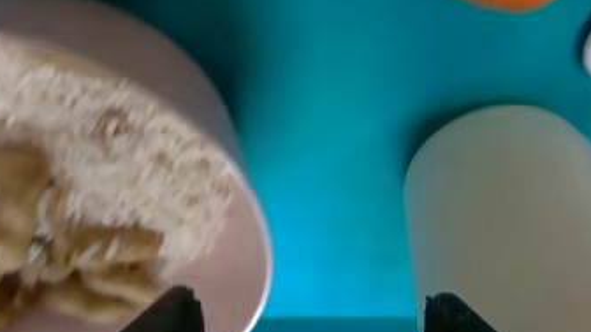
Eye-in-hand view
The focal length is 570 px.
**Question:** What is the true 3D distance from the point at x=222, y=238 to the point at x=553, y=304 (cm)? Leave out the unit.
**Answer:** 8.8

**Question:** the depth at the point at x=139, y=290 (cm)? Leave out the unit.
**Answer:** 16.8

**Question:** Need the farther of the point at x=556, y=223 and the point at x=410, y=227 from the camera.
**Answer:** point at x=410, y=227

**Question:** Need depth of the point at x=553, y=304 from the camera. Give it in cm. Leave out the unit.
**Answer:** 10.8

**Question:** Figure out whether the point at x=546, y=178 or the small white cup at x=577, y=255 is nearer the camera.
**Answer:** small white cup at x=577, y=255

**Question:** What is the direct line distance between the small white cup at x=577, y=255 and the point at x=139, y=290 (cm)? Leave out the unit.
**Answer:** 11.6

